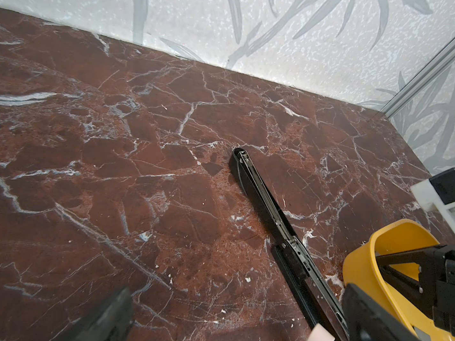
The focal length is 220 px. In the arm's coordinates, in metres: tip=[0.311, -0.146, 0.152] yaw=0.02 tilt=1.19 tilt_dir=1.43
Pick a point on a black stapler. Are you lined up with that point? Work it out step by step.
Black stapler: pixel (266, 199)
Going straight down, the gripper lands at: (175, 334)
Offset right in the picture ~ 0.091 m
Offset up in the picture ~ 0.139 m
Picture right, in the arm's axes = (cos(yaw), sin(yaw)) = (cos(0.02), sin(0.02)) = (1.000, 0.020)
Picture up, in the arm's axes = (-sin(yaw), cos(yaw)) = (-0.020, 1.000)
Move = offset right * picture right + offset up * picture up = 0.091 * (1.000, 0.020) + 0.139 * (-0.020, 1.000) = (0.088, 0.141) m
New position = tip + move = (0.311, -0.146) + (0.088, 0.141) = (0.399, -0.005) m
Distance to move = sqrt(0.088**2 + 0.141**2) = 0.166 m
Lined up (within 0.02 m)? 0.166 >= 0.02, so no
